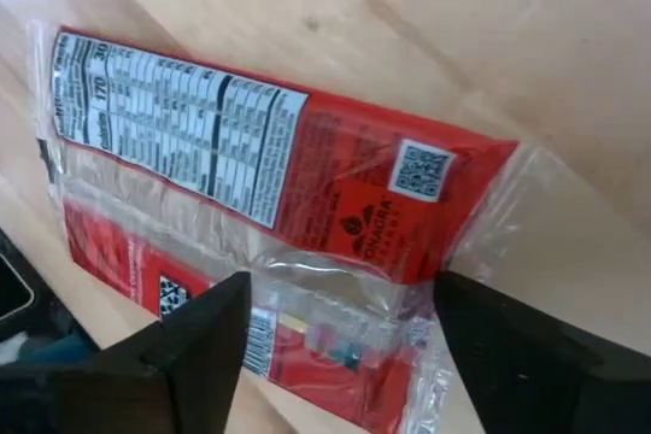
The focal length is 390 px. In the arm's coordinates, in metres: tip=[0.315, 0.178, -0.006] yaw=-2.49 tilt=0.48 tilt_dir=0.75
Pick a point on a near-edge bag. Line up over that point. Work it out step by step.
Near-edge bag: at (269, 229)
Going straight down, the gripper lands at: (344, 285)
Error right in the image: about -0.021 m
Error up in the image: about 0.016 m
Image right, in the arm's axes = (cos(yaw), sin(yaw)) = (cos(-2.49), sin(-2.49)) = (-0.795, -0.606)
Image up, in the arm's axes = (-sin(yaw), cos(yaw)) = (0.606, -0.795)
Move = error right * image right + error up * image up = -0.021 * (-0.795, -0.606) + 0.016 * (0.606, -0.795) = (0.026, 0.000) m
Goal = tip + move = (0.315, 0.178) + (0.026, 0.000) = (0.341, 0.178) m
Length of the move = sqrt(0.026^2 + 0.000^2) = 0.026 m
Lined up before the move (within 0.02 m)? 0.026 >= 0.02, so no
